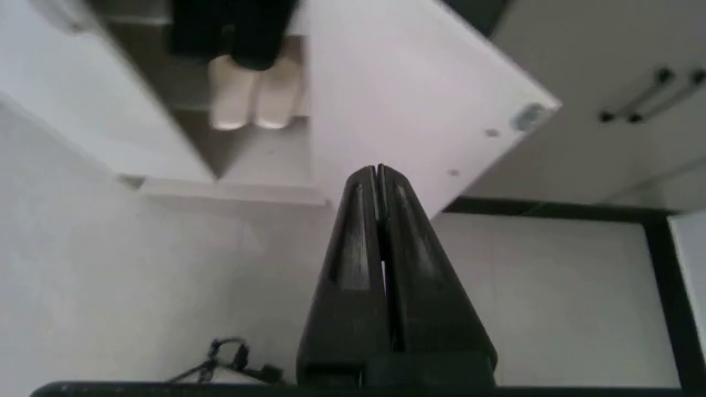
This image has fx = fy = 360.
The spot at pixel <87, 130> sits 72.6 centimetres from the camera.
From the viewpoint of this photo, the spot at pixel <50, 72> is 55.6 centimetres away.
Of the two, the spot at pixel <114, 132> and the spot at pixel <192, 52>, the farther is the spot at pixel <114, 132>.
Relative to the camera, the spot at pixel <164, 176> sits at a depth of 94.4 centimetres.
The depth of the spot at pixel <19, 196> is 98.0 centimetres.
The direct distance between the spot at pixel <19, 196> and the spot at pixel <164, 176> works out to 42.2 centimetres.
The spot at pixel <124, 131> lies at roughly 71.9 centimetres from the camera.
